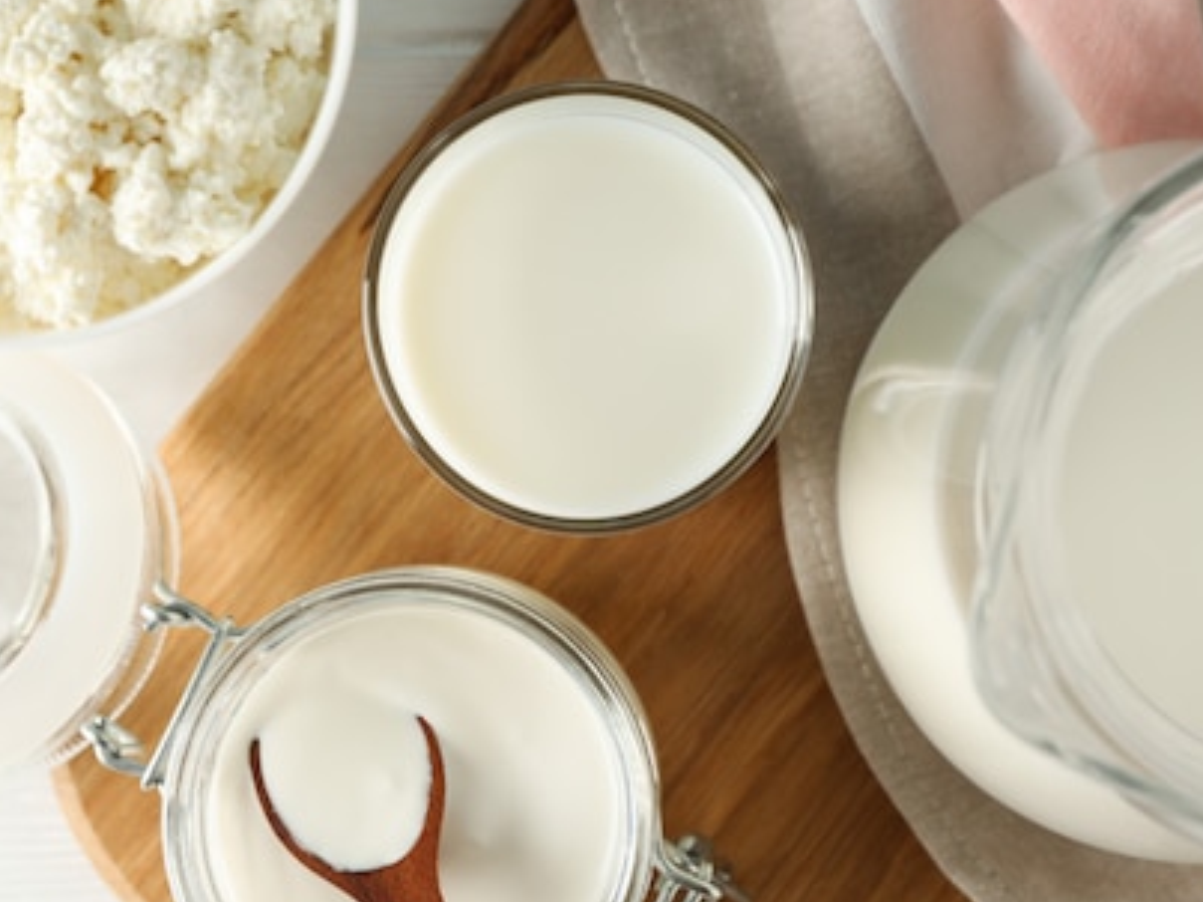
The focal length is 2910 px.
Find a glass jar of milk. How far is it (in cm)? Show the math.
Pixel: (586, 309)
Edge pixels: (467, 117), (711, 494)
Apparent size = √((711 - 467)² + (494 - 117)²) = 449 px
Actual size ≈ 8.3 cm
Distance = focal length × actual size / apparent size = 2910 × 8.3 / 449 = 53.8 cm
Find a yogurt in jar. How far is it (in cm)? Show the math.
Pixel: (380, 789)
Edge pixels: (207, 816), (628, 784)
Apparent size = √((628 - 207)² + (816 - 784)²) = 422 px
Actual size ≈ 7.9 cm
Distance = focal length × actual size / apparent size = 2910 × 7.9 / 422 = 54.5 cm
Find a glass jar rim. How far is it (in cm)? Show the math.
Pixel: (786, 267)
Edge pixels: (368, 333), (810, 279)
Apparent size = √((810 - 368)² + (333 - 279)²) = 445 px
Actual size ≈ 8.2 cm
Distance = focal length × actual size / apparent size = 2910 × 8.2 / 445 = 53.6 cm
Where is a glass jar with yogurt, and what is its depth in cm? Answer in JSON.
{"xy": [67, 625], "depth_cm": 54.1}
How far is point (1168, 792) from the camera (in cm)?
43.2
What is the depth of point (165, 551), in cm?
56.0
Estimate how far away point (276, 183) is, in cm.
54.6
